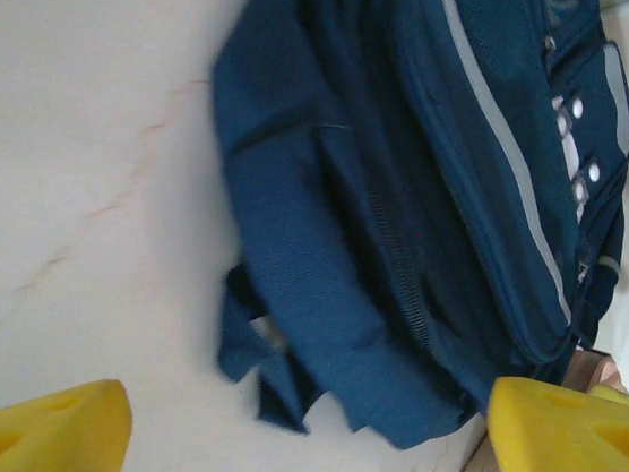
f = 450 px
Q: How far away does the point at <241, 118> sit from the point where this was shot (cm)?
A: About 15.6 centimeters
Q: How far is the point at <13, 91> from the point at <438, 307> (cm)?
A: About 17.9 centimeters
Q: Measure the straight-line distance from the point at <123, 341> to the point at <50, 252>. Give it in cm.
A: About 3.7 centimeters
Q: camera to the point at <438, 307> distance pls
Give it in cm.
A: About 20.2 centimeters
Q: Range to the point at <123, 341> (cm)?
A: About 14.5 centimeters
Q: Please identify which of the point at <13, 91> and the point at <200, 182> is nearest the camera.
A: The point at <13, 91>
